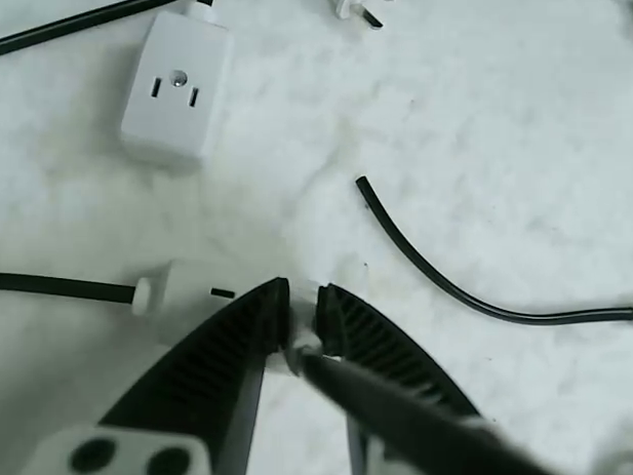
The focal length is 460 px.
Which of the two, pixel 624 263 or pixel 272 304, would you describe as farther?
pixel 624 263

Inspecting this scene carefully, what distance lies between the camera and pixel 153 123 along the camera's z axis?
0.482 feet

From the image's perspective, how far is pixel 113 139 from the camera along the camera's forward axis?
6.50 inches

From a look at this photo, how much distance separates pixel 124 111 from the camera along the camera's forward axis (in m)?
0.15

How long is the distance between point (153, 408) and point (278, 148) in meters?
0.11

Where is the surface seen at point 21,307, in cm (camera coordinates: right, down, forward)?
(-9.2, 2.2, 14.8)

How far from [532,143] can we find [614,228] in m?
0.05

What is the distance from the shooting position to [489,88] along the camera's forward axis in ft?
0.64

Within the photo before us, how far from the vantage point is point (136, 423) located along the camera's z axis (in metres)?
0.08

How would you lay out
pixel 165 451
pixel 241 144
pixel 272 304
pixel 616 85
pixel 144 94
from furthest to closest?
pixel 616 85 → pixel 241 144 → pixel 144 94 → pixel 272 304 → pixel 165 451

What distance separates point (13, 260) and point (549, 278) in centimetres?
19.0

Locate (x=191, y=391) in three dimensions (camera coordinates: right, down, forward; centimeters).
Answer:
(-2.4, 3.0, 9.1)

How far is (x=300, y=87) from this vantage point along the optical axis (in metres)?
0.18

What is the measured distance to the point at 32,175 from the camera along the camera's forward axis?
158 mm

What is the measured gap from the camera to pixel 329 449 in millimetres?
152

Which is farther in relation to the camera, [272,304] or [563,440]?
[563,440]

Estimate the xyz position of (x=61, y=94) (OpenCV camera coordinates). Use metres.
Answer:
(-0.090, -0.050, 0.166)

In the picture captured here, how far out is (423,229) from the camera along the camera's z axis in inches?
6.91

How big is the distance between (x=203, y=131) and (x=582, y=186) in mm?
153

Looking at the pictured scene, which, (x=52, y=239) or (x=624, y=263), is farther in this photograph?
(x=624, y=263)

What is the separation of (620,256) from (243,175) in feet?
0.51

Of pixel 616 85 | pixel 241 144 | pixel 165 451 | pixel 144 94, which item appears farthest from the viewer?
pixel 616 85

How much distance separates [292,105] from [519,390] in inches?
5.34
